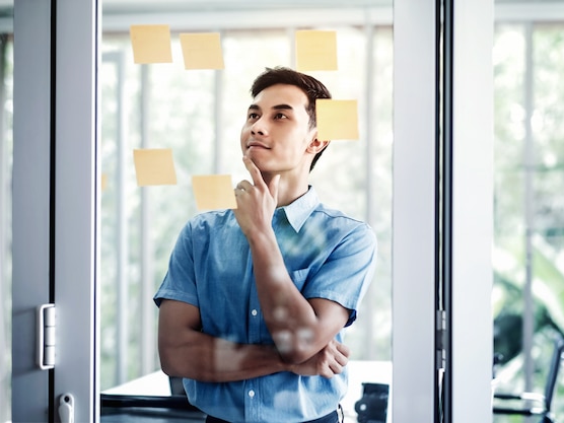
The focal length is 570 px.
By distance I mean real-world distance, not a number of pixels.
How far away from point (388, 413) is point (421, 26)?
0.81 meters

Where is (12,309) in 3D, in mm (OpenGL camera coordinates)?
(-605, -221, -1274)

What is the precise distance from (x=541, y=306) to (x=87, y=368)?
8.21 feet

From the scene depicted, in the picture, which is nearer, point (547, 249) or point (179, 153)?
point (179, 153)

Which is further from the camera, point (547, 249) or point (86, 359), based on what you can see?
point (547, 249)

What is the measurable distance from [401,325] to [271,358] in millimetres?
278

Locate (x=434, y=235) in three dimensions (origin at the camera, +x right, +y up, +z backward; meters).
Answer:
(0.32, -0.05, -1.18)

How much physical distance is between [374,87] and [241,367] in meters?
0.64

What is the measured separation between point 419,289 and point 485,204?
0.22 meters

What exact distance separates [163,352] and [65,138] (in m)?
0.53

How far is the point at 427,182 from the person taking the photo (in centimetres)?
118

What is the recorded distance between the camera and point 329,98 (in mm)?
1170

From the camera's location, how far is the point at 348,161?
1180mm

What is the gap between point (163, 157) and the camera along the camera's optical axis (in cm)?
125

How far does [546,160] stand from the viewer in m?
2.87

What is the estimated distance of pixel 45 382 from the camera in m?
1.27

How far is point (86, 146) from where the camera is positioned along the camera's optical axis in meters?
1.27

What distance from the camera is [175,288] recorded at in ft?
4.07

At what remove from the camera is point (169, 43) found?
125cm

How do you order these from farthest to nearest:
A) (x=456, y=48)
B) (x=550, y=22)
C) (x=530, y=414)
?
(x=550, y=22) → (x=530, y=414) → (x=456, y=48)

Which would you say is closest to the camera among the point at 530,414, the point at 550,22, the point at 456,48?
the point at 456,48

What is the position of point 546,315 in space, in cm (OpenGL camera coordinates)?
(139, -55, -299)

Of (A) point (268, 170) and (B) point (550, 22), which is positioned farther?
(B) point (550, 22)
